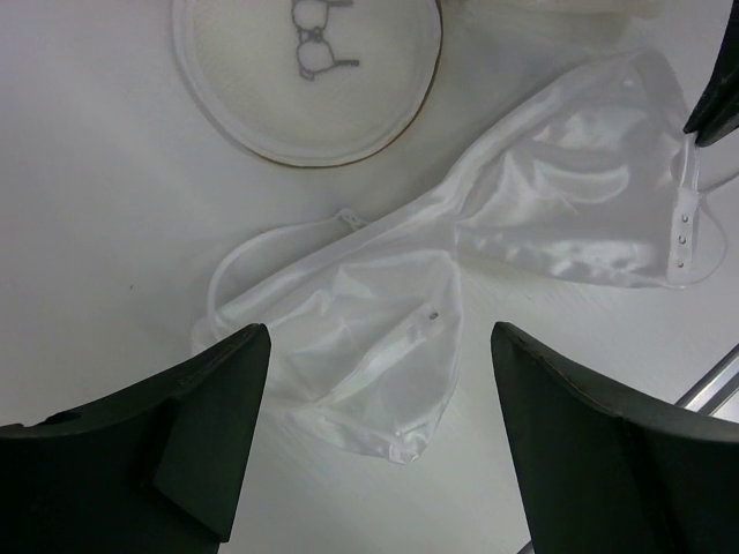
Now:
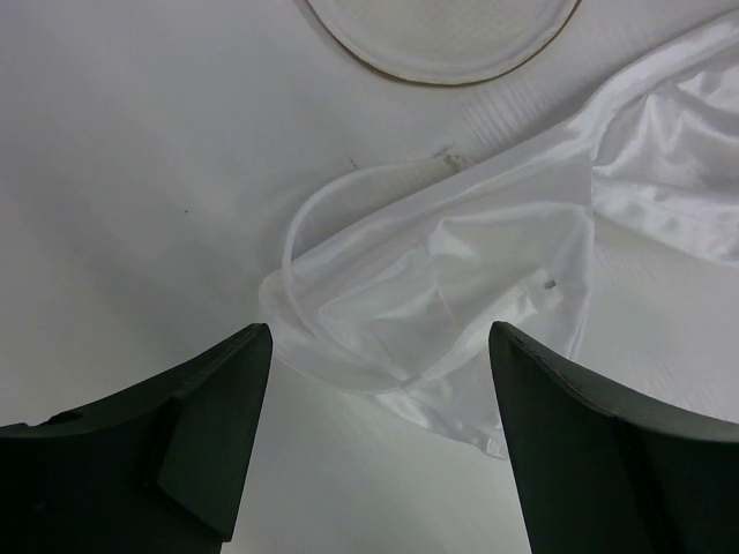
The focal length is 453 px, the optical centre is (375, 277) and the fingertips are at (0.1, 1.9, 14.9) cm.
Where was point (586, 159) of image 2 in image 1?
[451, 216]
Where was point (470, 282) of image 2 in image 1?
[371, 318]
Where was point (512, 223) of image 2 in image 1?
[392, 269]
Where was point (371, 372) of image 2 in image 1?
[291, 396]
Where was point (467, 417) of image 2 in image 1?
[372, 429]
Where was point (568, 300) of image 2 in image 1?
[448, 328]
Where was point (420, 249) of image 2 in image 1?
[326, 290]
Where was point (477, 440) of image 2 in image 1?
[381, 448]
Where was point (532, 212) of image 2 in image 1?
[411, 259]
